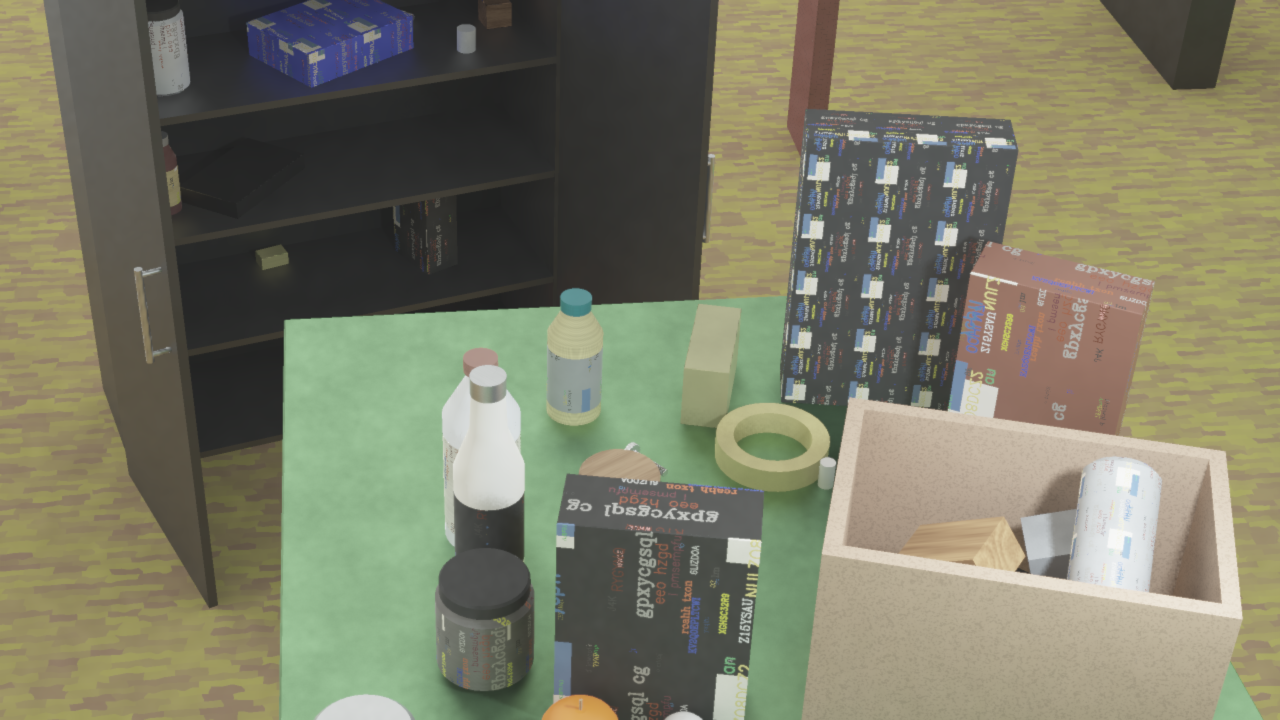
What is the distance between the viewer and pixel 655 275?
9.644 feet

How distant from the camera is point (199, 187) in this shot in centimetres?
293.8

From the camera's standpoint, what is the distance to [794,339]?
185.9 cm

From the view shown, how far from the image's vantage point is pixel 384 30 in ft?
9.53

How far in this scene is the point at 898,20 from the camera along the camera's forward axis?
15.152 feet

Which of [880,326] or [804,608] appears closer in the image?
[804,608]

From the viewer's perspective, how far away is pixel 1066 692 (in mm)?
1406

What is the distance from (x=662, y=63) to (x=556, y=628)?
142.5cm

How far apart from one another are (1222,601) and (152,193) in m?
1.55

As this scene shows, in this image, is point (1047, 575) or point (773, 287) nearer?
point (1047, 575)

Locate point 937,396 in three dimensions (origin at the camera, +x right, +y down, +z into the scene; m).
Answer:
(0.298, 0.037, 1.891)

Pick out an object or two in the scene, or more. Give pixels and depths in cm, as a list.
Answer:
- cap [826, 473]: 178.0 cm
- bottle [489, 472]: 155.0 cm

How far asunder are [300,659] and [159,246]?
3.395 ft

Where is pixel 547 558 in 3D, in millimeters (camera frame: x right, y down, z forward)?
(-83, 178, 1695)

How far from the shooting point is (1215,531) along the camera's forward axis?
141.6cm

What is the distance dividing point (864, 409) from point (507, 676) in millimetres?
364

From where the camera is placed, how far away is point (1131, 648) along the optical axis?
1.37 m

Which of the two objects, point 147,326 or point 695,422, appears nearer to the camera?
point 695,422
